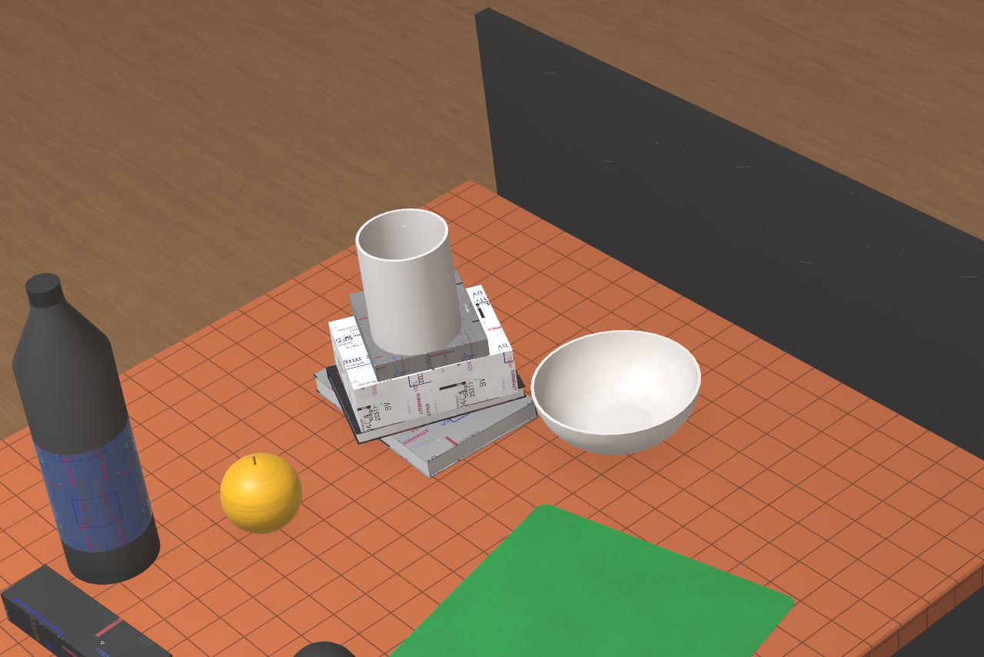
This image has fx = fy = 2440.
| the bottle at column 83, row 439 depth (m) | 2.2 |
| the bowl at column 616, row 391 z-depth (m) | 2.4 |
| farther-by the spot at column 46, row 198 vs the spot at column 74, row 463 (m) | 2.3 |
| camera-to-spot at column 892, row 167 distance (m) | 4.2 |
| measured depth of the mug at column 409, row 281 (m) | 2.3 |
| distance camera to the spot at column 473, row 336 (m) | 2.3 |
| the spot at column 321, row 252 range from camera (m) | 4.2 |
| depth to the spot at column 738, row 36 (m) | 4.6 |
